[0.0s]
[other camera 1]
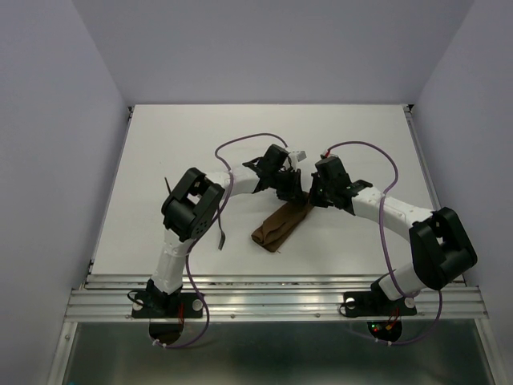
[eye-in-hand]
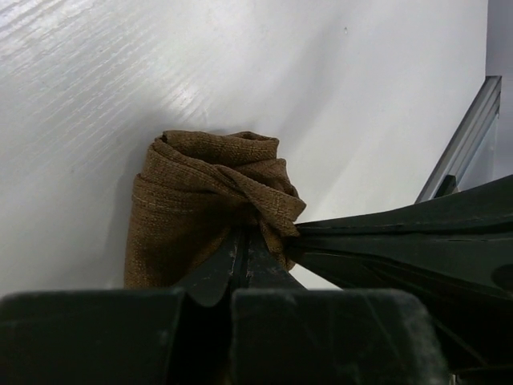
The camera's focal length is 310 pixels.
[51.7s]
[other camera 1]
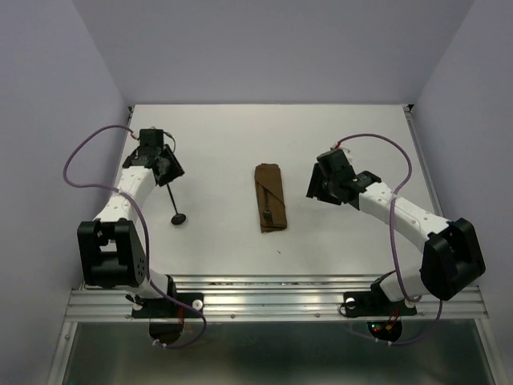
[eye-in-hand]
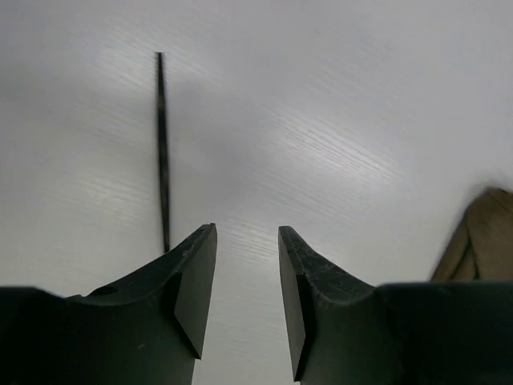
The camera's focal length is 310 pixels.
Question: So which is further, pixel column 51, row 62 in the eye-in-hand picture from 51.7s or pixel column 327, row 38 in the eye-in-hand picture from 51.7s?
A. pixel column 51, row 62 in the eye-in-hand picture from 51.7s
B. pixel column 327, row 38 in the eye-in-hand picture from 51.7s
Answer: B. pixel column 327, row 38 in the eye-in-hand picture from 51.7s

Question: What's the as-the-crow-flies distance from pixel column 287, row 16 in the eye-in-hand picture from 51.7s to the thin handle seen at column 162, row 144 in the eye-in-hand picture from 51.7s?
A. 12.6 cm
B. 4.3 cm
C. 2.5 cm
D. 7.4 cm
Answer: A. 12.6 cm

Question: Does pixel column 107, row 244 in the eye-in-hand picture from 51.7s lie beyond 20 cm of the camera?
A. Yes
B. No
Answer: A. Yes

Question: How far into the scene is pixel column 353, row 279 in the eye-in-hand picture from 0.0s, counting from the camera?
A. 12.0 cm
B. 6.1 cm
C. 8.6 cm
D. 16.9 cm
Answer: A. 12.0 cm

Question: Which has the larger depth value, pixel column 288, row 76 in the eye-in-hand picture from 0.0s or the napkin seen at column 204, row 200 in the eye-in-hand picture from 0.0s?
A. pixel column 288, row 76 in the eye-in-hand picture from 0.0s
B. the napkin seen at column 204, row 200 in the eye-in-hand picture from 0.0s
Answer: A. pixel column 288, row 76 in the eye-in-hand picture from 0.0s

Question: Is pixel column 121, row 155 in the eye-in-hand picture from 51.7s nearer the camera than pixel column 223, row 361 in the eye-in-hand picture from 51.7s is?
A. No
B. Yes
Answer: B. Yes

